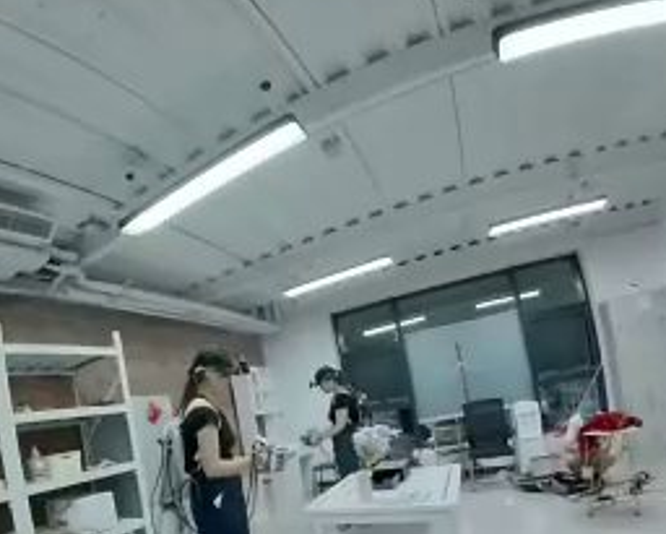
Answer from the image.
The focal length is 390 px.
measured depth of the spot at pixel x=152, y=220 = 2.31 meters
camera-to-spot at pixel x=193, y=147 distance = 2.49 meters
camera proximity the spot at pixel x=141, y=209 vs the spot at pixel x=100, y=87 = The spot at pixel x=100, y=87
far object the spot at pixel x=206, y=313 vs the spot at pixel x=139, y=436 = The spot at pixel x=206, y=313
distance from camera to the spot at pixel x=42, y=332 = 2.54 meters
